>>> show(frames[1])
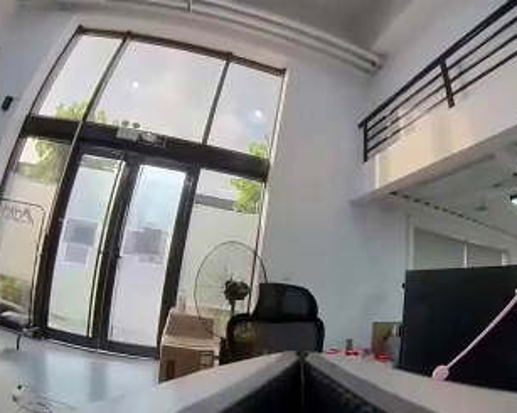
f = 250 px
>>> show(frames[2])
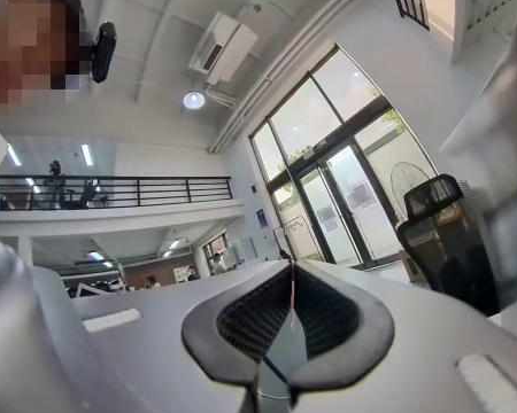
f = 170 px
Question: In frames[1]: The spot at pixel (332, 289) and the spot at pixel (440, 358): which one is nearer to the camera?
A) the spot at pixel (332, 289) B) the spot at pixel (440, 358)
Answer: B)

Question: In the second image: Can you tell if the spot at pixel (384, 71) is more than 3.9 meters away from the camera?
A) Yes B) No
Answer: B)

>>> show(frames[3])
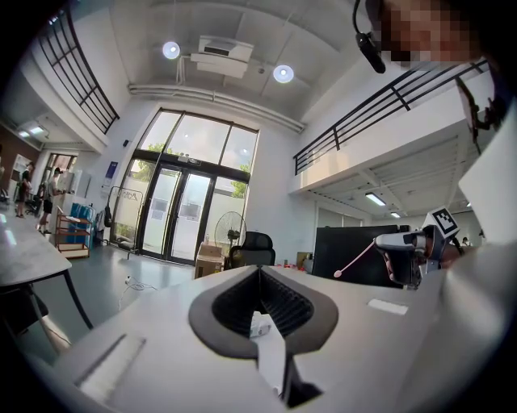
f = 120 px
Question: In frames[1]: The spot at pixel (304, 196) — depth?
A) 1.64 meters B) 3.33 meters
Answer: B)

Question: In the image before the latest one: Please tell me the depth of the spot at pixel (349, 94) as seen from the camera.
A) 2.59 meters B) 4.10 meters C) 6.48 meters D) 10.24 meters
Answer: A)

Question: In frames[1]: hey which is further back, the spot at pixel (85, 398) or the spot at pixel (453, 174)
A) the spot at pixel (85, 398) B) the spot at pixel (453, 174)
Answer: B)

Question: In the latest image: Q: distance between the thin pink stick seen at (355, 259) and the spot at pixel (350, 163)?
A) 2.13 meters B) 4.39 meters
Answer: A)

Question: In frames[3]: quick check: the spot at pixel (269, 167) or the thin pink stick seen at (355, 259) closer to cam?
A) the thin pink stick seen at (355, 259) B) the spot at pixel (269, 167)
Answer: A)

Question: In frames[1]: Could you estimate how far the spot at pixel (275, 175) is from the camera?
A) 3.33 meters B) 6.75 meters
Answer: A)

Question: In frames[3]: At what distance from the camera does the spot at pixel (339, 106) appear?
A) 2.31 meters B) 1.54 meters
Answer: A)

